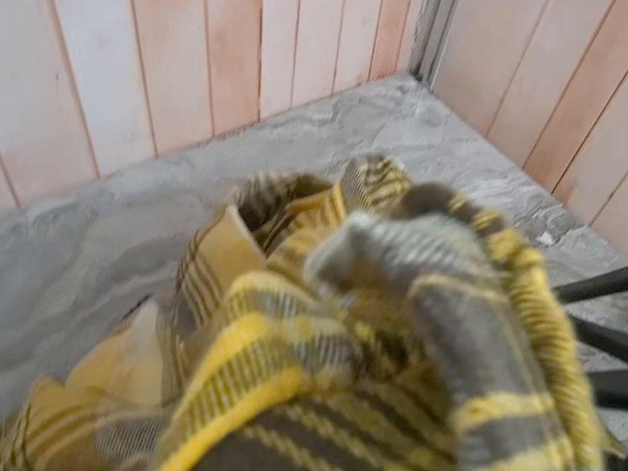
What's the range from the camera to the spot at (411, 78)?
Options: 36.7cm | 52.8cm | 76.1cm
76.1cm
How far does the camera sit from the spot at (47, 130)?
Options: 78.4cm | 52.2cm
52.2cm
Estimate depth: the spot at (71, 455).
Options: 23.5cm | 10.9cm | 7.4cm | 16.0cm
23.5cm
